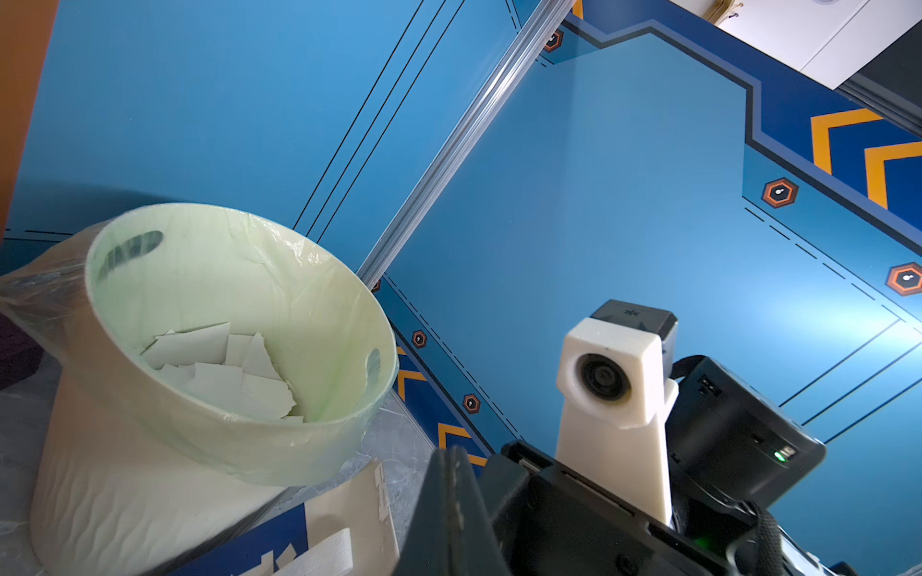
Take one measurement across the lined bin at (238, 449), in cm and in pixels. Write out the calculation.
Physical size ≈ 24.5 cm
Edges: (104, 222), (249, 514)
Size in pixels = sqrt((249 - 104)^2 + (514 - 222)^2) = 326 px
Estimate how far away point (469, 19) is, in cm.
57.2
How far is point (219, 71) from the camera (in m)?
0.369
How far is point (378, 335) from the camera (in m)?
0.402
